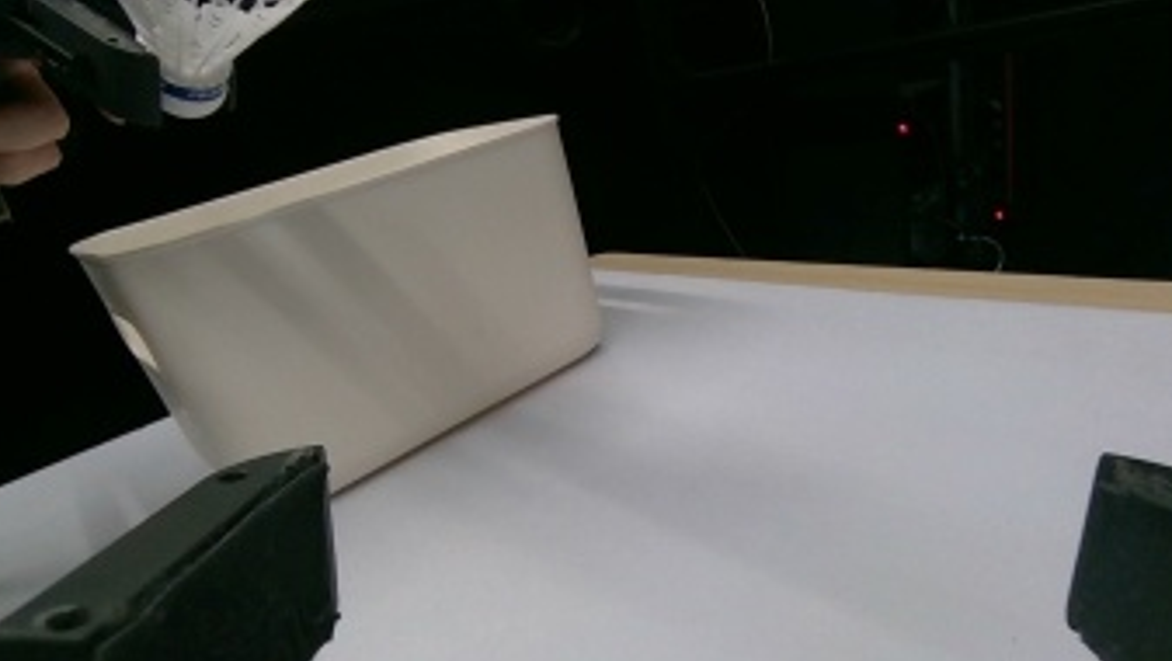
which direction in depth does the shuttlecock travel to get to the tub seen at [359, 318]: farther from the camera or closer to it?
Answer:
farther
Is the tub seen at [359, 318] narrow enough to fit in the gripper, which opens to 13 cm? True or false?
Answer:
false
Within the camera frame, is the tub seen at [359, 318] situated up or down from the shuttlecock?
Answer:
down
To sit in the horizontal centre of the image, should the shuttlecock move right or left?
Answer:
right
